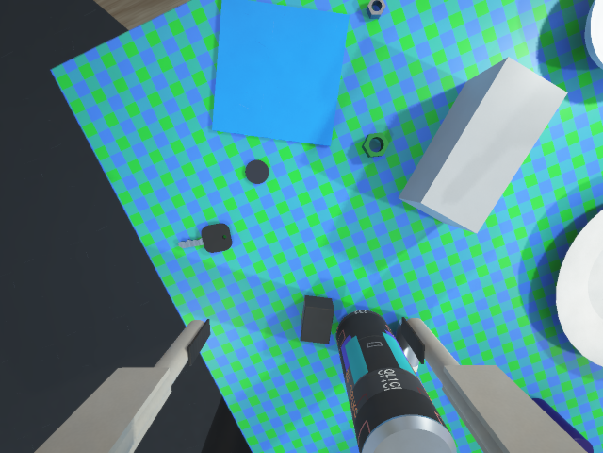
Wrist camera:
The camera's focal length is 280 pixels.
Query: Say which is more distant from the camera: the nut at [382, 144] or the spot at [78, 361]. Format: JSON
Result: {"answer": "spot at [78, 361]"}
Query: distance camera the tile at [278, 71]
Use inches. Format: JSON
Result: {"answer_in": 9.6}
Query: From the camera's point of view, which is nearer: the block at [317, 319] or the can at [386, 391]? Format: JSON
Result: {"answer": "can"}
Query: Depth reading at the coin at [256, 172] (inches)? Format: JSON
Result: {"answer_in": 10.2}
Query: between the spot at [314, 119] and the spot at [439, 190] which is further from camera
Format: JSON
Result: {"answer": "spot at [314, 119]"}
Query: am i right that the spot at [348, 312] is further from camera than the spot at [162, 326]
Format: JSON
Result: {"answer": false}
